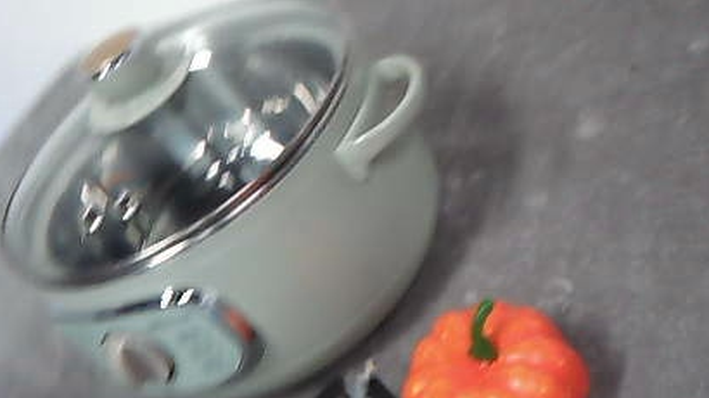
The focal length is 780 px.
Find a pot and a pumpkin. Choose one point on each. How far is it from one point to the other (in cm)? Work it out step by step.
Pot: at (227, 237), depth: about 37.0 cm
Pumpkin: at (495, 385), depth: about 33.7 cm
Difference in the image plane: about 13.7 cm
Depth difference = 37.0 - 33.7 = 3.3 cm
Straight-line distance = sqrt(difference in the image plane^2 + depth difference^2) = sqrt(13.7^2 + 3.3^2) = 14.1 cm
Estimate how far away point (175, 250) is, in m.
0.368
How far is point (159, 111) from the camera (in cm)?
42.0
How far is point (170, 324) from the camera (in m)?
0.387
